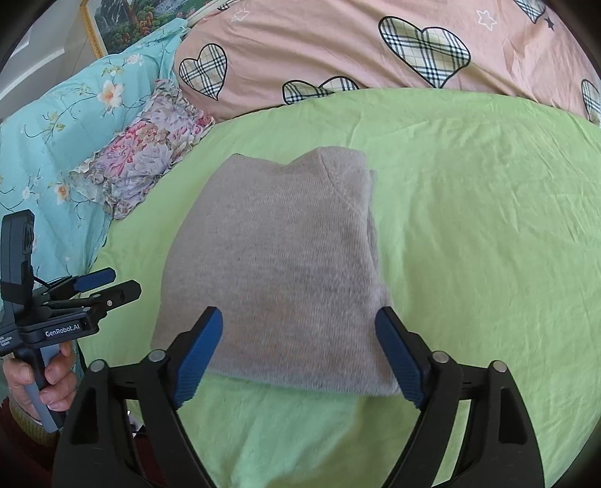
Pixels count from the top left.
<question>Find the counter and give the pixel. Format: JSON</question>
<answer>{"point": null}</answer>
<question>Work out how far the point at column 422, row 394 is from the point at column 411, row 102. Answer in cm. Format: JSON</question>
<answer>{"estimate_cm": 50.4}</answer>
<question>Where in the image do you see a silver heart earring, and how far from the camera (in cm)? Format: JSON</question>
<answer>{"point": null, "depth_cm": null}</answer>
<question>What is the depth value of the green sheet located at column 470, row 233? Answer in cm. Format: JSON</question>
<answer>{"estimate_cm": 18.9}</answer>
